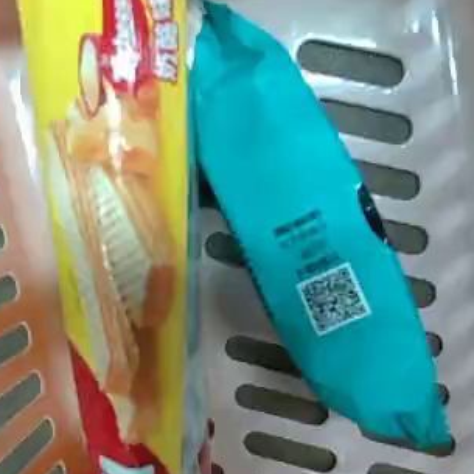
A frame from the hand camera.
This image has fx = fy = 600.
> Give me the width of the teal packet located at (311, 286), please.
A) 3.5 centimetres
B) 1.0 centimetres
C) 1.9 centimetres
A
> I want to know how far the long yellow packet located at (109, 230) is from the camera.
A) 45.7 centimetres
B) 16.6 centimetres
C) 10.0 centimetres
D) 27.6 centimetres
C
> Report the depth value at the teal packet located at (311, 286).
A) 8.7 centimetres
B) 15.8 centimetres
B
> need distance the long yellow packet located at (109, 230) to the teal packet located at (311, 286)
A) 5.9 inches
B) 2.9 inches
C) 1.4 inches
B
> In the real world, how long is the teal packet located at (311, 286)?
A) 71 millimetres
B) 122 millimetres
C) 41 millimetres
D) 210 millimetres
B
